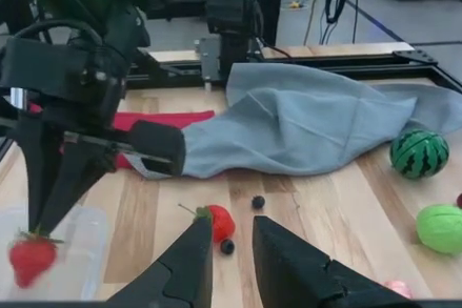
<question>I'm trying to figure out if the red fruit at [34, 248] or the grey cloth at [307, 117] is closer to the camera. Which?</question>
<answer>The red fruit.</answer>
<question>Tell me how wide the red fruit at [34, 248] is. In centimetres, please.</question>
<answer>~3.3cm.</answer>
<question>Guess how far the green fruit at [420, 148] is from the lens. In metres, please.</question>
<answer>~0.396m.</answer>
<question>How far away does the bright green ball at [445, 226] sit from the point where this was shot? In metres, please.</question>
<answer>~0.329m.</answer>
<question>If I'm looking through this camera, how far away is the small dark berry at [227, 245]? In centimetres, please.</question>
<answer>~35.1cm.</answer>
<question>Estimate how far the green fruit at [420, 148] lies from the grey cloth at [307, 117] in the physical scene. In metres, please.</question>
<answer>~0.152m.</answer>
